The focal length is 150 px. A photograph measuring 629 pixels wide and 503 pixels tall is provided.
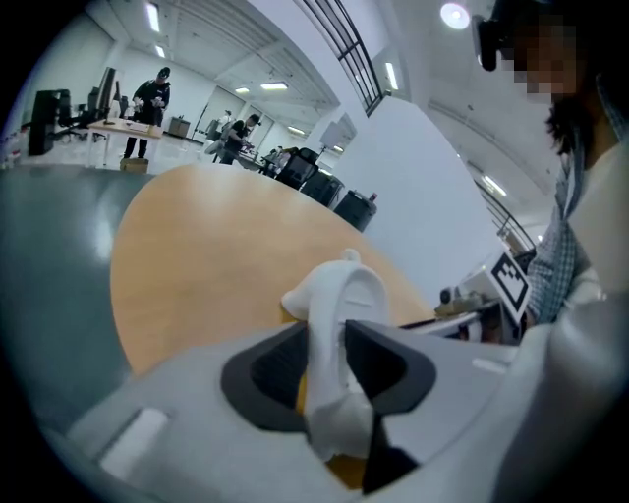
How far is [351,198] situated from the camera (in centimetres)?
244.2

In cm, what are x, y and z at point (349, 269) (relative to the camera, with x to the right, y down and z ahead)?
(2.5, 1.5, 11.8)

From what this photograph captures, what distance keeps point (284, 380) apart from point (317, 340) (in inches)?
1.44

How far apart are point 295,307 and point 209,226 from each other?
157 mm

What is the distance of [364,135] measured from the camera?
282.2 centimetres

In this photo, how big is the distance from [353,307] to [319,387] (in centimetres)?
7.1

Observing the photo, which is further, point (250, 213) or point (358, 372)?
point (250, 213)

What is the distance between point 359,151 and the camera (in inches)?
113.62

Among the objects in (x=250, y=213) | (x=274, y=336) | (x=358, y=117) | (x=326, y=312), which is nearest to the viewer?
(x=274, y=336)

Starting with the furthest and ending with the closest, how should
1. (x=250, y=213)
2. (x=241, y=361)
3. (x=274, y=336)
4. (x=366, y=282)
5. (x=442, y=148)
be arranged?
(x=442, y=148) → (x=250, y=213) → (x=366, y=282) → (x=274, y=336) → (x=241, y=361)

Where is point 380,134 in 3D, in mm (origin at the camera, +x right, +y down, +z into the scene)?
(1364, -2589, 2616)

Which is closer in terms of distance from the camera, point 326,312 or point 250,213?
point 326,312

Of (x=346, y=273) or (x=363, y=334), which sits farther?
(x=346, y=273)

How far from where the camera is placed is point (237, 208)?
9.71 inches

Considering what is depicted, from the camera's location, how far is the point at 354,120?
264.7 centimetres

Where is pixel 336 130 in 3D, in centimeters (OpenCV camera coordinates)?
(29.9, -203.6, 206.5)

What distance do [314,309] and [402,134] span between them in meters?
3.768

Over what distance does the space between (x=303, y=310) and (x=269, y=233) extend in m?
0.163

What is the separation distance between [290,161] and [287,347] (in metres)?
2.330

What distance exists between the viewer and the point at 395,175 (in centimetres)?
241.6

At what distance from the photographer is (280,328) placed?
0.093 m

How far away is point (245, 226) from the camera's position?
0.218 m

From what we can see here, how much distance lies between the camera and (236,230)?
0.198 metres
